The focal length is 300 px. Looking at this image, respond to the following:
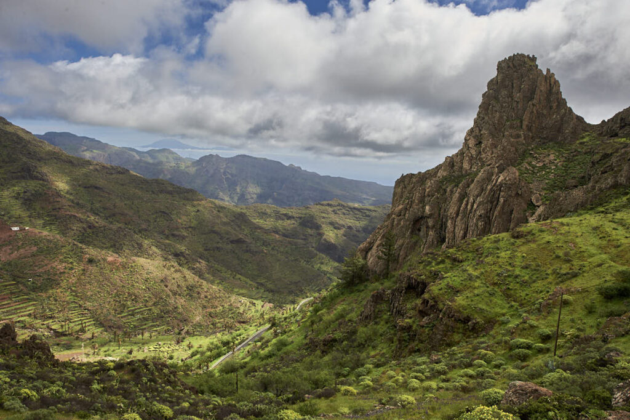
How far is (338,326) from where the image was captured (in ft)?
224

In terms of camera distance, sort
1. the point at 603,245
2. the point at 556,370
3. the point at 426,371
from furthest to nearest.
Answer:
the point at 603,245 > the point at 426,371 > the point at 556,370

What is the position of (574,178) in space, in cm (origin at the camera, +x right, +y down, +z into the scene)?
(5664, -690, 6575)

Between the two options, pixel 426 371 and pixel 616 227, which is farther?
pixel 616 227

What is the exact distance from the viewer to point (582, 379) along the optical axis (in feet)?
69.1

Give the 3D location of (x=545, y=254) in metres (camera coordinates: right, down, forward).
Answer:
(35.65, 6.81, 46.69)

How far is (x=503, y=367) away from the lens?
3086 cm

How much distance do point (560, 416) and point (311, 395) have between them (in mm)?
26281

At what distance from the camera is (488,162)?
7769 centimetres

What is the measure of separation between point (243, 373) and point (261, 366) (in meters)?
4.11

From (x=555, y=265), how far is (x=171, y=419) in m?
51.8

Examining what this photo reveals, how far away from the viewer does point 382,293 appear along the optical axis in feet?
207

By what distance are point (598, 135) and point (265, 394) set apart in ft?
316

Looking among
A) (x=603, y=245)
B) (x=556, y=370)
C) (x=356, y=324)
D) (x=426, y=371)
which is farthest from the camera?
(x=356, y=324)

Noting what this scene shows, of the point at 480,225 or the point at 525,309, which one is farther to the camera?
the point at 480,225

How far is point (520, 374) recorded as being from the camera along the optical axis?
88.4ft

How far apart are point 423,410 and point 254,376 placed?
123ft

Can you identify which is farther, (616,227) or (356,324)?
(356,324)

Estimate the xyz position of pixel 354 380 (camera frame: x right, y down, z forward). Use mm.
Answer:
(5247, 22932, 40531)

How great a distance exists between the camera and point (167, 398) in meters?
32.3

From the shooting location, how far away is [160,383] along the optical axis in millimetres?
37094

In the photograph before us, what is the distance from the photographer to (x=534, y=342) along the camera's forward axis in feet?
108

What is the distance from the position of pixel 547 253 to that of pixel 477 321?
17.2m
